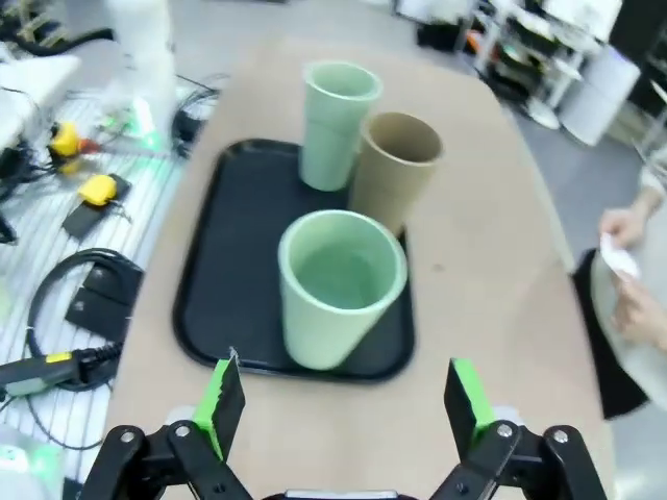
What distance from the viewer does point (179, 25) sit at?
2.49 metres

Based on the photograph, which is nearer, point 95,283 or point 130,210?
point 95,283

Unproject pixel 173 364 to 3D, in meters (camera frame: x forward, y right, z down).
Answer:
(0.352, -0.165, 0.103)

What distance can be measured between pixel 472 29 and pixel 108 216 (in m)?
3.31

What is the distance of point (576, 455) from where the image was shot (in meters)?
0.07

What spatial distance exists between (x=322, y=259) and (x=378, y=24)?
3527 millimetres

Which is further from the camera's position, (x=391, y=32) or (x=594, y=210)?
(x=391, y=32)

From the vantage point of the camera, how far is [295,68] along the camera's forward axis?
689mm

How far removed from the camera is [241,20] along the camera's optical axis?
8.716 ft

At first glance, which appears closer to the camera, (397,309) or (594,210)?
(397,309)

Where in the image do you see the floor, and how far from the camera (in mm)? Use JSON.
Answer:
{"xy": [73, 208], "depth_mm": 589}

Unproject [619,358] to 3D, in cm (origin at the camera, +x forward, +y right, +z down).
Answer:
(52.1, 50.4, 17.0)

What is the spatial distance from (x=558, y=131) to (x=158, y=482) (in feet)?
10.79

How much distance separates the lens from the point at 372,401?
36.9cm

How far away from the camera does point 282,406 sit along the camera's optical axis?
0.35 m

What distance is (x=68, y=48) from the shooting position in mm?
504

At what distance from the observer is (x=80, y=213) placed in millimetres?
572

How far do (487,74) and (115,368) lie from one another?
308.0cm

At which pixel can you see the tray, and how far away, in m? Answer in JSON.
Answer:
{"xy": [224, 271], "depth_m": 0.418}
